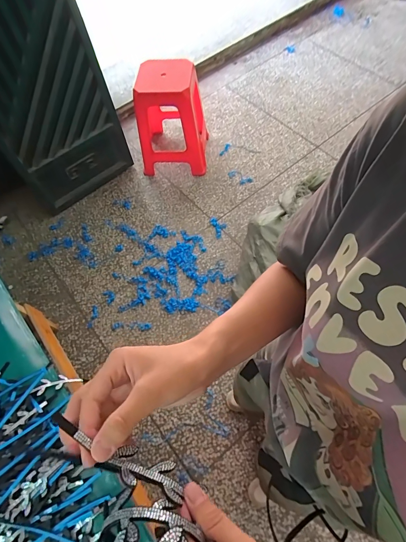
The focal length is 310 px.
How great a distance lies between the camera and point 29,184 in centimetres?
146.2

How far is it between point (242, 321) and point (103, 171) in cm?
152.6

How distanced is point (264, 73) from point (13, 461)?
96.18 inches

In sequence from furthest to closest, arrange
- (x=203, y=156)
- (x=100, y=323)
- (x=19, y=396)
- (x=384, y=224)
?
(x=203, y=156) > (x=100, y=323) > (x=19, y=396) > (x=384, y=224)

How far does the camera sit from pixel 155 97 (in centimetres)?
135.4

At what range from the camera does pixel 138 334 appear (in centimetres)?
132.3

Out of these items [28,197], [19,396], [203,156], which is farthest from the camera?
[203,156]

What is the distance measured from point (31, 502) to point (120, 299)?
0.967 m

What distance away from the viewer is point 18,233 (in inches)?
61.09

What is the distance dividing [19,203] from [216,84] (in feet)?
4.824

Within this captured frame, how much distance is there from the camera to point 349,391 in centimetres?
23.3

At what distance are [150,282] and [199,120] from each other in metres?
0.936

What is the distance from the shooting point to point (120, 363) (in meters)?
0.252

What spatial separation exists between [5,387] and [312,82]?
93.01 inches

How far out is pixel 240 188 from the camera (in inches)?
65.44

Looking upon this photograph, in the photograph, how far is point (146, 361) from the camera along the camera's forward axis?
0.828 ft

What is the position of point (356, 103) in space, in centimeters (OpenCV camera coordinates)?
(95.2, -104.2, 192.5)

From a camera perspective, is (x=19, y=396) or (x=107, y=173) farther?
(x=107, y=173)

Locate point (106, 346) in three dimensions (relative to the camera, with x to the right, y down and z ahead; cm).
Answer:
(-41.0, 31.7, 130.9)

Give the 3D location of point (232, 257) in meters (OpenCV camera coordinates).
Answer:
(0.140, -0.065, 1.482)

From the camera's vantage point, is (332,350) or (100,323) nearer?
(332,350)

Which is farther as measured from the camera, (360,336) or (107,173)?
(107,173)

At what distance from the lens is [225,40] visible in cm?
222.4
